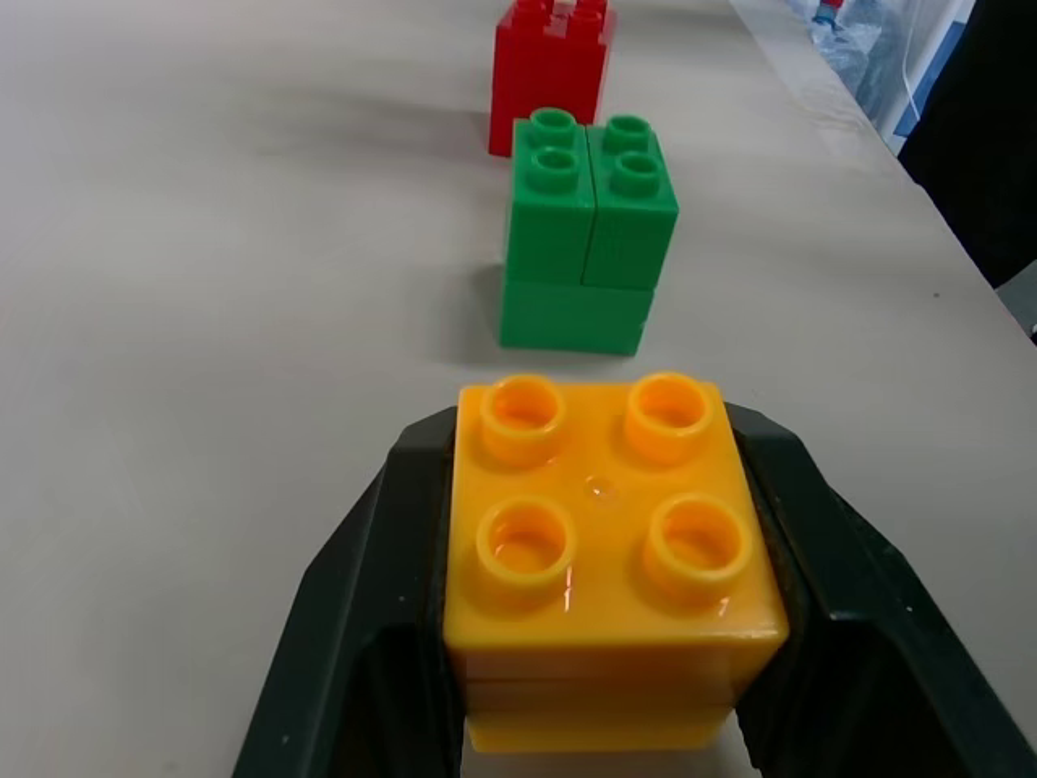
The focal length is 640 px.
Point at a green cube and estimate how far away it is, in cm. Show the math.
Location: (639, 209)
Edge pixels: (597, 202), (676, 204)
Apparent size = √((676 − 597)² + (204 − 202)²) = 79 px
Physical size ≈ 1.5 cm
Depth = focal length × physical size / apparent size = 640 × 1.5 / 79 = 12.2 cm
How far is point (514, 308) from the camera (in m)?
0.131
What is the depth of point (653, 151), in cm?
12.8
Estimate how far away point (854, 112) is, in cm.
24.8
